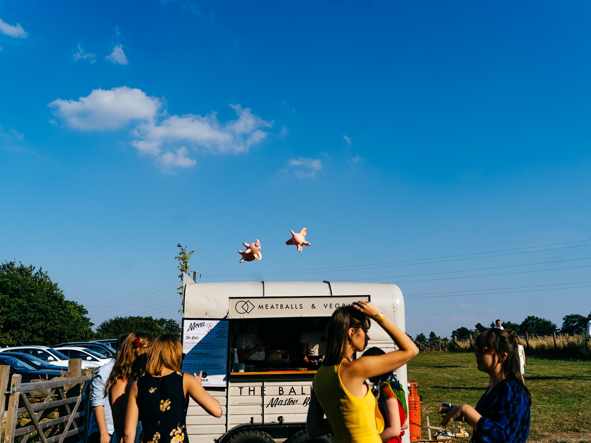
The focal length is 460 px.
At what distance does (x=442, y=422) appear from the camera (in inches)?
118

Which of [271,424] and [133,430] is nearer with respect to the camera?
[133,430]

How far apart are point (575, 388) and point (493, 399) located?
11.5 metres

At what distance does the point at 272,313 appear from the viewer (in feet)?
22.3

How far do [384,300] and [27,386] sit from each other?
5150 millimetres

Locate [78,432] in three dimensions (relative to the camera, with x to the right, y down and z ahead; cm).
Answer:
(-368, 359, 788)

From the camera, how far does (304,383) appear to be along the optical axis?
6.77 m

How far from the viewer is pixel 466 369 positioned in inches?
760

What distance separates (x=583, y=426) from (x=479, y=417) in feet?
25.1

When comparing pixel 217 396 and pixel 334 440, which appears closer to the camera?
pixel 334 440

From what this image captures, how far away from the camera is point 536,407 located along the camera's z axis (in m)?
10.4

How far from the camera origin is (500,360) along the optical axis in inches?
121

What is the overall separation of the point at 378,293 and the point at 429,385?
29.4ft

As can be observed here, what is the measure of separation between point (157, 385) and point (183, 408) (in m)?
0.26

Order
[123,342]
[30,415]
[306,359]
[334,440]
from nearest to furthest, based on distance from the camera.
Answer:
[334,440], [123,342], [30,415], [306,359]

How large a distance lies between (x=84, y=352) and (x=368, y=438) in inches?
697

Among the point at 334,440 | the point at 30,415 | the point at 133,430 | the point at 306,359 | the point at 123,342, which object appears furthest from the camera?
the point at 306,359

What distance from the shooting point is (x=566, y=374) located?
590 inches

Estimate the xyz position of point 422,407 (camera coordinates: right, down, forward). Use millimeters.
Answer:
(3049, 4480, 11143)

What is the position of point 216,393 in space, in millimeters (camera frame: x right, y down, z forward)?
(-1145, 2504, 6715)

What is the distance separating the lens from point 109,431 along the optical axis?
197 inches

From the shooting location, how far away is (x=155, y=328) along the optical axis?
45.8 metres

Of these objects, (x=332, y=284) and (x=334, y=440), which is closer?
(x=334, y=440)
